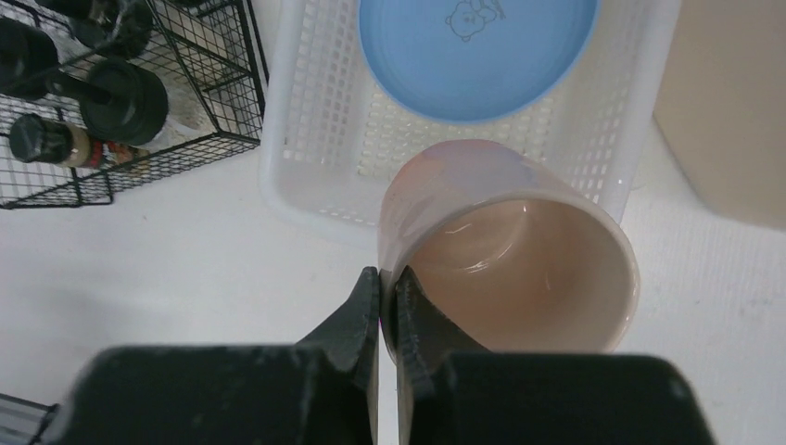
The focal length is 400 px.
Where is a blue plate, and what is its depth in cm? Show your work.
Location: (467, 57)
Edge pixels: (366, 61), (575, 61)
Size in the image = 575 − 366 = 209 px
True size ≈ 17.3 cm
Distance = focal length × true size ÷ size in the image = 400 × 17.3 ÷ 209 = 33.1 cm
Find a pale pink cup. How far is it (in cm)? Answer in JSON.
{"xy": [516, 252], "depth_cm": 20.3}
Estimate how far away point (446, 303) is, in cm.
19.0
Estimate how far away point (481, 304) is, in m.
0.19
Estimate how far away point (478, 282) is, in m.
0.20
